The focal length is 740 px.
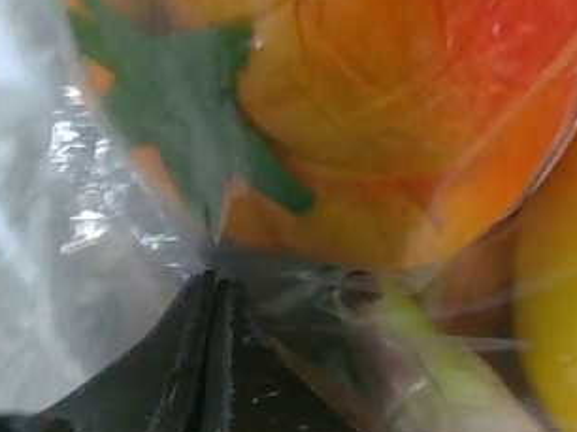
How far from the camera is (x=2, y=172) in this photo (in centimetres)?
15.6

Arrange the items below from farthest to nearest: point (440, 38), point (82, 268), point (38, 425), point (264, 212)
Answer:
1. point (82, 268)
2. point (264, 212)
3. point (440, 38)
4. point (38, 425)

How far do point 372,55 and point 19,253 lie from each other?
96 millimetres

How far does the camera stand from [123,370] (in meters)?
0.095

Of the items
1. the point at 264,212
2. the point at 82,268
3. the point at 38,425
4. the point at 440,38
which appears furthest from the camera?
the point at 82,268

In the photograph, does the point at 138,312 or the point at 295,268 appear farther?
the point at 138,312

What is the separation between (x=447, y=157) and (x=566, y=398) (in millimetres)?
50

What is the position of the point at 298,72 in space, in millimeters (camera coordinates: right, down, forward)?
(2, -23, 118)

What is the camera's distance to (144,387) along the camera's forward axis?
8.9cm

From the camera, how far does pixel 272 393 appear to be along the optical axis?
89mm

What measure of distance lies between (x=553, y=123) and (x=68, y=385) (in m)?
0.132

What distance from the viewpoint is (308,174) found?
0.427 feet

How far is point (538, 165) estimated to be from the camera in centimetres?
12.8

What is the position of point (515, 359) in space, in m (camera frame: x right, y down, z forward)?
(0.043, 0.027, 0.141)

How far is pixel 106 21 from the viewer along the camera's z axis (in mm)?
129

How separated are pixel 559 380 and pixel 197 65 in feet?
0.281

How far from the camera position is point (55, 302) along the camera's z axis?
17.4 centimetres

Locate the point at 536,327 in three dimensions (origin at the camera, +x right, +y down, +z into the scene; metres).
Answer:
(0.045, 0.020, 0.137)

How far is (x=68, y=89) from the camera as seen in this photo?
149 millimetres

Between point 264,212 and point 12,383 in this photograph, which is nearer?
point 264,212

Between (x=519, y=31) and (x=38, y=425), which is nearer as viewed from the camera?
(x=38, y=425)
